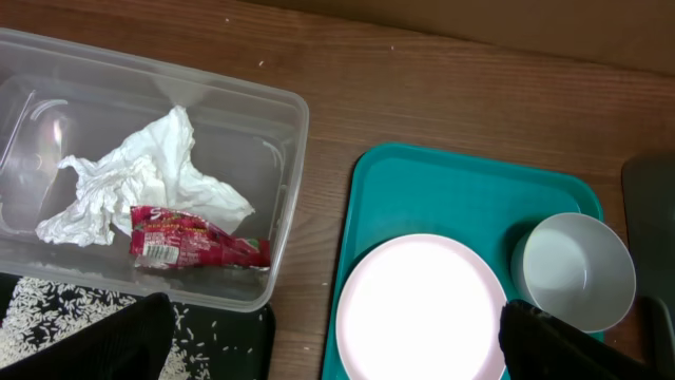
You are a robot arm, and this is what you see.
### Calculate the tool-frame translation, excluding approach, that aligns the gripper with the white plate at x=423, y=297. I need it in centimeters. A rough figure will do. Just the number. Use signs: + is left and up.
[-9, -20]

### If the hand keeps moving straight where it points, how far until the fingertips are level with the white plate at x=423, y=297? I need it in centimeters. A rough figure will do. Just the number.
21

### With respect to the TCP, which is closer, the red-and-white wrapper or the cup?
red-and-white wrapper

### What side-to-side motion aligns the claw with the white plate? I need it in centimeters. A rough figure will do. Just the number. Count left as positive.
-9

